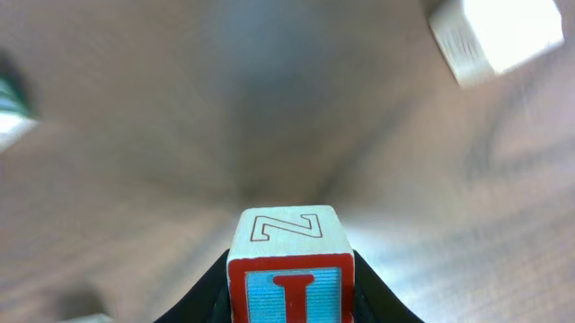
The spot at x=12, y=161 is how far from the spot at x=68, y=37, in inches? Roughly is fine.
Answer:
3 inches
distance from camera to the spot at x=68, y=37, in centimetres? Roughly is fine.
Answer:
15 centimetres
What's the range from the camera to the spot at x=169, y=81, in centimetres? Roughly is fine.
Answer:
15 centimetres
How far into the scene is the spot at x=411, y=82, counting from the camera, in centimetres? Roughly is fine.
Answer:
14 centimetres
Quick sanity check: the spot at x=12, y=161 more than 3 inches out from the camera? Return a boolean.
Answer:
true
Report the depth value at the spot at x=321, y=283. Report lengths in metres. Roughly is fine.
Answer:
0.07 metres
